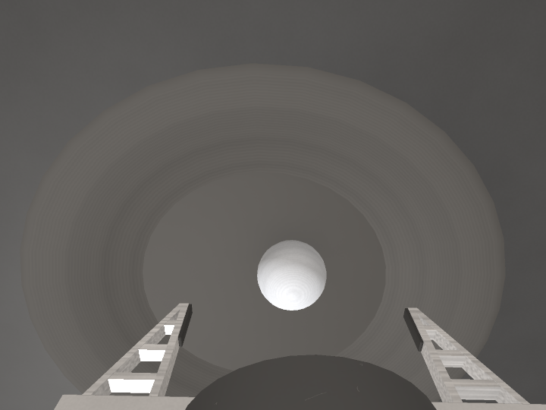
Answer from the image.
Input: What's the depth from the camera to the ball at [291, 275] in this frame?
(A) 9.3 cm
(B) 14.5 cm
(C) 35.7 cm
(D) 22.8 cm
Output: (B) 14.5 cm
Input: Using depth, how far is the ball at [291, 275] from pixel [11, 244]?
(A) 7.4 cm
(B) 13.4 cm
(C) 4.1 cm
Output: (B) 13.4 cm
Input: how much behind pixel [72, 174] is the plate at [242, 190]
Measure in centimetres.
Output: 2.2 cm
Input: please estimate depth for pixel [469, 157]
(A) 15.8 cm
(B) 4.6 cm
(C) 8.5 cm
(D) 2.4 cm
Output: (A) 15.8 cm
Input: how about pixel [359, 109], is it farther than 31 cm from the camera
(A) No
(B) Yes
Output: (A) No
